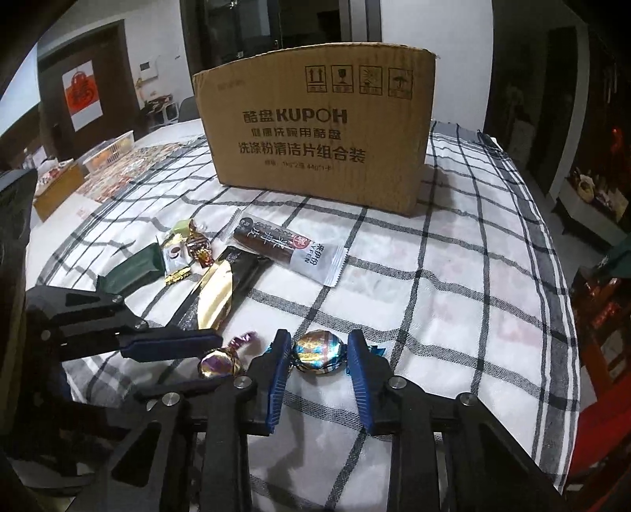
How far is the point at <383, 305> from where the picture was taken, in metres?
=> Close to 0.153 m.
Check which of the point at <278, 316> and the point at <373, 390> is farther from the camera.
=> The point at <278, 316>, by depth.
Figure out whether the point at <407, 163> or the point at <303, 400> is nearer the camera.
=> The point at <303, 400> is nearer.
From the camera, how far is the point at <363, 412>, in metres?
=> Its depth is about 0.072 m.
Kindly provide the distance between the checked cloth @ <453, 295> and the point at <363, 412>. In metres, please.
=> 0.116 m or so.
